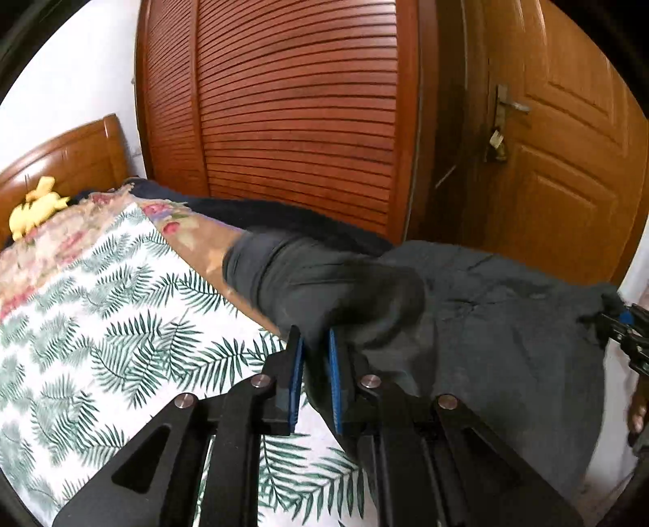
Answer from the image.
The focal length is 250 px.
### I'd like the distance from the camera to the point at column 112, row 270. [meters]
about 0.430 m

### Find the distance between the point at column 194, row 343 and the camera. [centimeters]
about 30.3 cm

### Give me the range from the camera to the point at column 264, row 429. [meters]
about 0.067 m

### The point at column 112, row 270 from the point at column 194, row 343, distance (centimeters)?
about 34.5 cm

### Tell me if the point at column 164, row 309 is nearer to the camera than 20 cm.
no

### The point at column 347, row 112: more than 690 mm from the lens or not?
no

